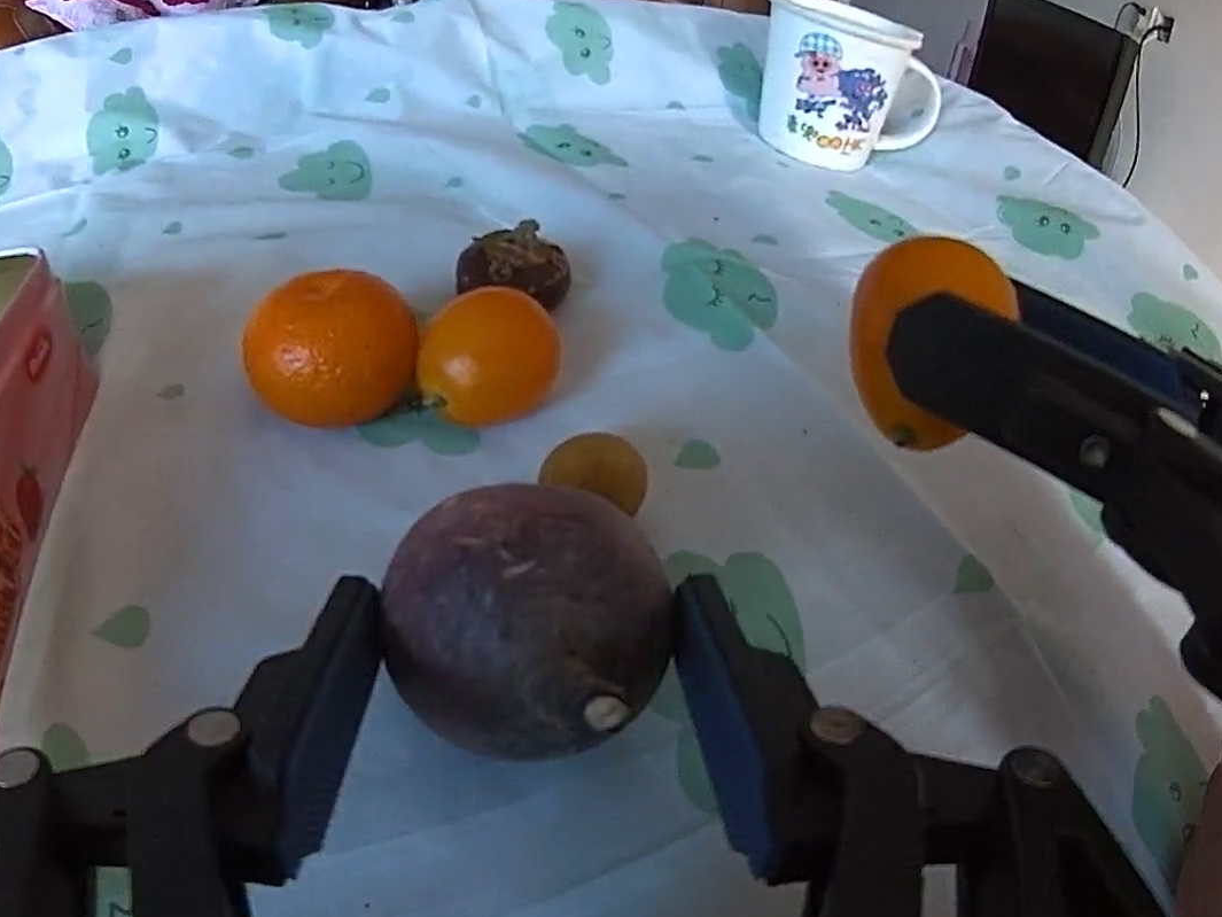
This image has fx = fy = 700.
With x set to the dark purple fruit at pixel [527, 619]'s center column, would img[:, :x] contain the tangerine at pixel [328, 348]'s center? Yes.
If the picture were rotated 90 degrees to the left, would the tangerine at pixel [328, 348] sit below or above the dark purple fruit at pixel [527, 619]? Below.
